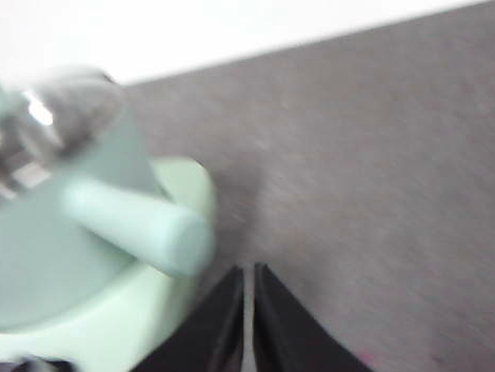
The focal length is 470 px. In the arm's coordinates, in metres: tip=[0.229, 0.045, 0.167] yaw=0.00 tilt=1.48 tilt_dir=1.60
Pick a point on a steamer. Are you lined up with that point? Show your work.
Steamer: pixel (18, 222)
Going straight down, the gripper lands: below the picture
Gap right in the picture: about -0.130 m
Gap up in the picture: about 0.111 m
Picture right, in the arm's axes = (cos(yaw), sin(yaw)) = (cos(0.00), sin(0.00)) = (1.000, 0.000)
Picture up, in the arm's axes = (-sin(yaw), cos(yaw)) = (0.000, 1.000)
Move = gap right * picture right + gap up * picture up = -0.130 * (1.000, 0.000) + 0.111 * (0.000, 1.000) = (-0.130, 0.111) m
Goal = tip + move = (0.229, 0.045) + (-0.130, 0.111) = (0.099, 0.156) m
Distance to move = sqrt((-0.130)^2 + 0.111^2) = 0.171 m
Lined up (within 0.02 m)? 0.171 >= 0.02, so no
